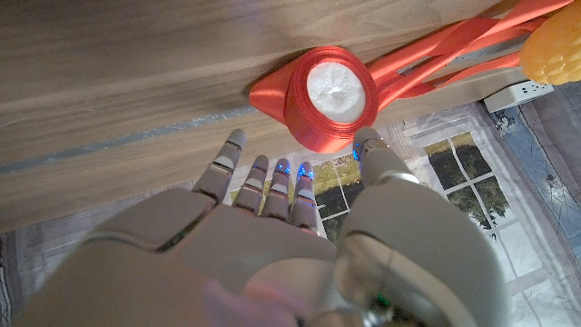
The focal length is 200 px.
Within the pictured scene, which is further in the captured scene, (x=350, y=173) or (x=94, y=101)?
(x=350, y=173)

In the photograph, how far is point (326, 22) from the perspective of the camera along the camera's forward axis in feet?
0.535

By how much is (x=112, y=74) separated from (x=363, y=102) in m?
0.203

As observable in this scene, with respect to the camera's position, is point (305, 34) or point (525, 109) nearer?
point (305, 34)

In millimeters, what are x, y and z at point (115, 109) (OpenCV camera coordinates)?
(-162, -51, 183)

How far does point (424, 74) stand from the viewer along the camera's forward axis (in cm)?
28.0

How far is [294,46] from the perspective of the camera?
17.7 centimetres

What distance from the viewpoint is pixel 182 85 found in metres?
0.180

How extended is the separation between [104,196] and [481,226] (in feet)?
2.865

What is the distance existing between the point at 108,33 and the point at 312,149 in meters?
0.163

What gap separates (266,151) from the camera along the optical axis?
1.442 ft

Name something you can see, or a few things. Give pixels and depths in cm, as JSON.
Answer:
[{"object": "ribbon", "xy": [329, 98], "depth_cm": 18.3}]

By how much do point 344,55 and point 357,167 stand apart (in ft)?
1.218

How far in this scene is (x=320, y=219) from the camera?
497mm

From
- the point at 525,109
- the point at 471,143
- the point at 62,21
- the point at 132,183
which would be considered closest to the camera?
the point at 62,21

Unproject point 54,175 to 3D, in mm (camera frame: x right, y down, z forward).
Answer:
(-309, 6, 260)

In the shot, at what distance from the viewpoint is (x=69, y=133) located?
19.3 centimetres

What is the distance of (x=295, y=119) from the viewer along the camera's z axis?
7.21 inches
